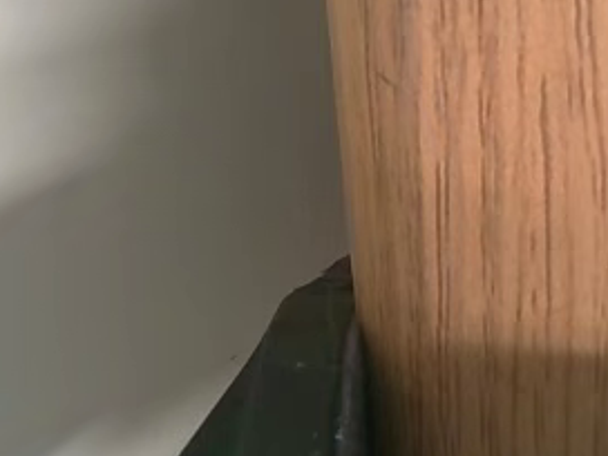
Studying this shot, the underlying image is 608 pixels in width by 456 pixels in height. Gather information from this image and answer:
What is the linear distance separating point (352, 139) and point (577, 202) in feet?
0.06

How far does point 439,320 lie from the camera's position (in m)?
0.07

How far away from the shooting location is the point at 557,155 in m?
0.07

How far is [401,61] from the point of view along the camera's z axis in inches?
2.65

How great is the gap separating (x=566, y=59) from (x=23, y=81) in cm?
7.7

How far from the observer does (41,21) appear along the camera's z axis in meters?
0.12

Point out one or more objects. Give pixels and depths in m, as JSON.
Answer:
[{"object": "wooden rail", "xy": [510, 171], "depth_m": 0.067}]

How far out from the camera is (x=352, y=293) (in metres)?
0.08

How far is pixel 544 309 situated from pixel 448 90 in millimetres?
19

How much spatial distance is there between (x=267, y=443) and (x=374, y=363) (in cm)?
1.6

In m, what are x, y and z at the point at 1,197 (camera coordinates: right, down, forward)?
(-0.038, -0.004, 0.116)

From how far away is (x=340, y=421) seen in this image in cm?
6.7

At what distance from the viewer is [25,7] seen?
0.384 feet

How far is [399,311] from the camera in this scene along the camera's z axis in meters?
0.07

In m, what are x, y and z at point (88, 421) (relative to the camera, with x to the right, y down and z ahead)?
(-0.030, 0.027, 0.130)
